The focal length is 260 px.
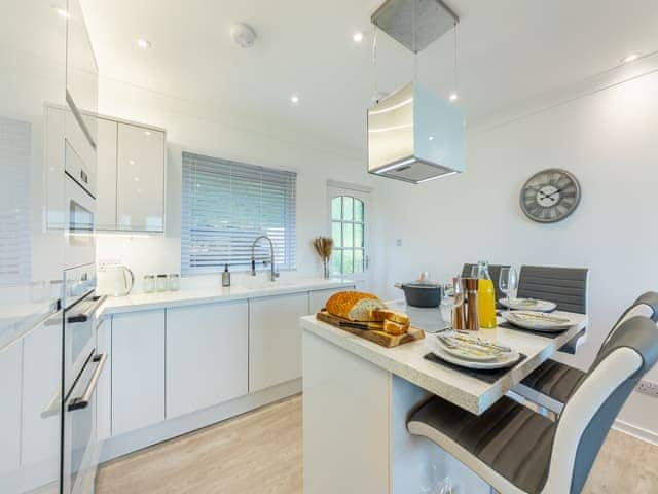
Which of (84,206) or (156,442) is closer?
(84,206)

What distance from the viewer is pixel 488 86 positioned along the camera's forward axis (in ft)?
7.41

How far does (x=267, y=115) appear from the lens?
105 inches

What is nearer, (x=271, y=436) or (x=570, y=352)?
(x=570, y=352)

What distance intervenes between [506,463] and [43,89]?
169cm

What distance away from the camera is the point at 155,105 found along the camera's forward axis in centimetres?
223

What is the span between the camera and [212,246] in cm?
250

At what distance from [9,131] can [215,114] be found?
224 cm

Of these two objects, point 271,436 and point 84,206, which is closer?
point 84,206

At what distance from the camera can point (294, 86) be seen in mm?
2215

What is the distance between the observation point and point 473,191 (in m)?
2.96

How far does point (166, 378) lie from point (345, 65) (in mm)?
2585

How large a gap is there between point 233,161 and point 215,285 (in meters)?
1.24

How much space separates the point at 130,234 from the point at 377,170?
6.15 ft

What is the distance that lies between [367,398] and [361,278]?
9.50 feet

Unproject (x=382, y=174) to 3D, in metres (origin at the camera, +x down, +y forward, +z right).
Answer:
(-0.48, 1.72, 0.36)

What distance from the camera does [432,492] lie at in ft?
3.28

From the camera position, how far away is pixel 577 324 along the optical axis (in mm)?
1251

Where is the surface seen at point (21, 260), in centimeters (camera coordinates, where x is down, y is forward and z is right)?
(3, 59, -69)

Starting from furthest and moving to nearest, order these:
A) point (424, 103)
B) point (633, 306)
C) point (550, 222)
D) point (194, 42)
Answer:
point (550, 222) > point (194, 42) > point (424, 103) > point (633, 306)

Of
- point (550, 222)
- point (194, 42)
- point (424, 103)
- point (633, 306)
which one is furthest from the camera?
point (550, 222)

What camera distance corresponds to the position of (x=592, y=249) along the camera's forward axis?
2182 mm

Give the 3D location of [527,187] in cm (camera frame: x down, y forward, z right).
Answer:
(-58, 253, 194)
